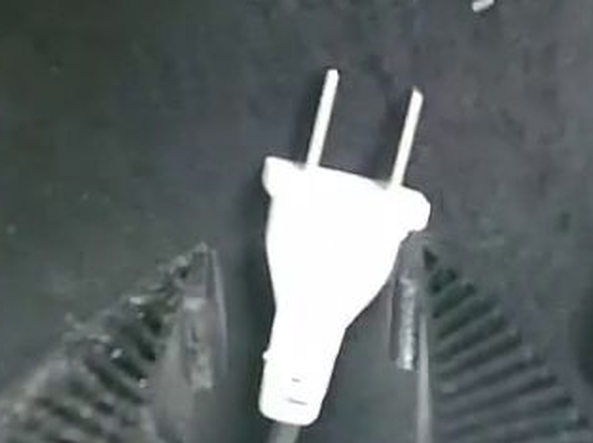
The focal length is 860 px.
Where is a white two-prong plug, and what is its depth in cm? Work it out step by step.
Location: (338, 228)
Endpoints: (268, 247), (399, 249)
Size in pixels = sqrt((399 - 268)^2 + (249 - 247)^2) = 131 px
Actual size ≈ 1.9 cm
Distance from the camera = focal length * actual size / size in pixels = 860 * 1.9 / 131 = 12.5 cm
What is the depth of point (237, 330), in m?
0.134
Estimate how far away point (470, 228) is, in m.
0.134
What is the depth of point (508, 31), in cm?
12.8
